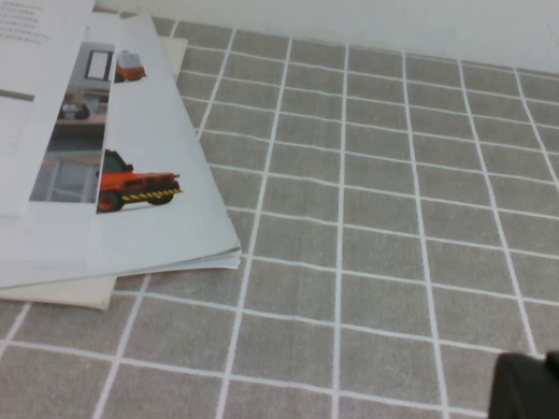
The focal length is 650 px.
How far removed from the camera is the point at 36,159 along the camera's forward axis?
1.225 ft

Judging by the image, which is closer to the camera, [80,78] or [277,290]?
[277,290]

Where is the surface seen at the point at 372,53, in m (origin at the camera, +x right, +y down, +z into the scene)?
(0.080, -0.135, 0.569)

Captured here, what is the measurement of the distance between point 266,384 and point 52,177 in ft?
0.557

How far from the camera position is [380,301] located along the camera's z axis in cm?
34.5

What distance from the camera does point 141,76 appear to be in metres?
0.472

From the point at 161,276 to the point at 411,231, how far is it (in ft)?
0.506

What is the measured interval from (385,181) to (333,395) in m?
0.176

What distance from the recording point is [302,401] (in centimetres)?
29.1

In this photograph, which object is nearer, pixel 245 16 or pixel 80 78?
pixel 80 78

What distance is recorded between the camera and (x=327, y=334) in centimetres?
32.2

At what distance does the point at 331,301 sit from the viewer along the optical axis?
34.0 cm

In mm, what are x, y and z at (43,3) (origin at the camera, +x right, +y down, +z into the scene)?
(-184, -161, 518)

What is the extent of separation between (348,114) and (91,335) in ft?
0.874

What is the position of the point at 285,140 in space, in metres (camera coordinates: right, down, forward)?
(0.004, -0.048, 0.448)

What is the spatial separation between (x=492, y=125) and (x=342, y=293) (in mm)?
236

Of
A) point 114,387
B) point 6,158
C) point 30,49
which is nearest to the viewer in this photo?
point 114,387

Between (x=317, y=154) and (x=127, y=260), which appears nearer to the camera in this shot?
(x=127, y=260)

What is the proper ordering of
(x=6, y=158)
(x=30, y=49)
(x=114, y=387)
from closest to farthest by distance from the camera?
(x=114, y=387) < (x=6, y=158) < (x=30, y=49)

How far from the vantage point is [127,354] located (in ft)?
0.964

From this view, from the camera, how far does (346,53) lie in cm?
56.2

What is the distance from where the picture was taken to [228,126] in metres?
0.451

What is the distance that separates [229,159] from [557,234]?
213mm
